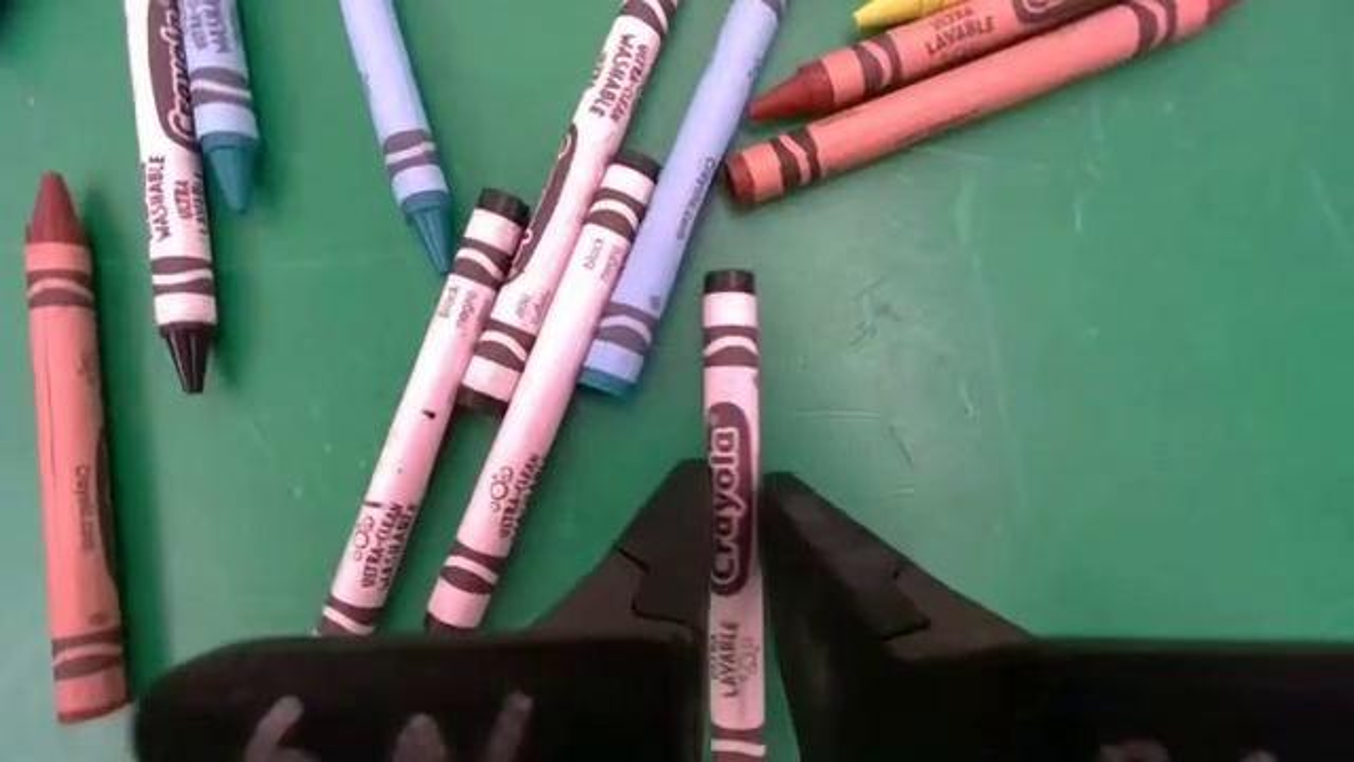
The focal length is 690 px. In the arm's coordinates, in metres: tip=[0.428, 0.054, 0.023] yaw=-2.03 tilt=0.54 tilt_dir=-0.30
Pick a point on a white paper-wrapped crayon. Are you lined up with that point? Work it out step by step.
White paper-wrapped crayon: pixel (730, 456)
Where the gripper would land: (746, 499)
Gap right in the picture ≈ -0.003 m
Gap up in the picture ≈ 0.005 m
Picture right, in the arm's axes = (cos(yaw), sin(yaw)) = (cos(-2.03), sin(-2.03)) = (-0.443, -0.896)
Picture up, in the arm's axes = (-sin(yaw), cos(yaw)) = (0.896, -0.443)
Move = gap right * picture right + gap up * picture up = -0.003 * (-0.443, -0.896) + 0.005 * (0.896, -0.443) = (0.006, 0.000) m
Target = tip + move = (0.428, 0.054) + (0.006, 0.000) = (0.434, 0.054) m
Distance to move = sqrt(0.006^2 + 0.000^2) = 0.006 m
Lined up (within 0.02 m)? 0.006 < 0.02, so yes
